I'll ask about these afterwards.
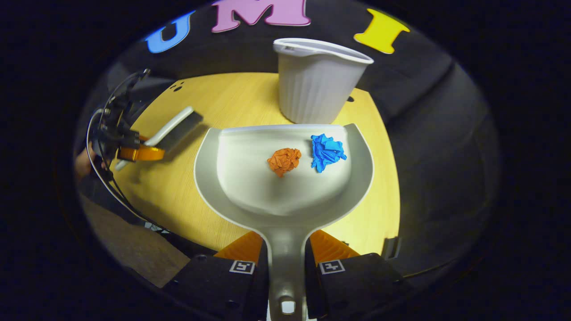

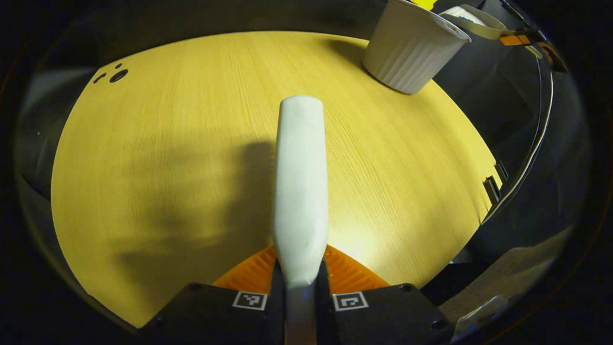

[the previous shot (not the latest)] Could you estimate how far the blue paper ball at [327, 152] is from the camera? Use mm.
177 mm
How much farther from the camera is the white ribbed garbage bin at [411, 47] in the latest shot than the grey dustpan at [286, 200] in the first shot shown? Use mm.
33 mm
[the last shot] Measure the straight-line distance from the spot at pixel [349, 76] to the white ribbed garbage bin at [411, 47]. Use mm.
122 mm
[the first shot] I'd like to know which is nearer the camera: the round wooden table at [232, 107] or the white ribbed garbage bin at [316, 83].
the white ribbed garbage bin
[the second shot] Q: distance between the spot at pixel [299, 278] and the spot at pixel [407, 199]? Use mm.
165 mm
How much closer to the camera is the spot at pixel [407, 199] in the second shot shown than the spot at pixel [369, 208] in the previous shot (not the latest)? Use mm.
34 mm
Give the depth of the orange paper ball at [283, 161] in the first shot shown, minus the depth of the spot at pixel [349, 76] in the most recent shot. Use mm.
-78 mm
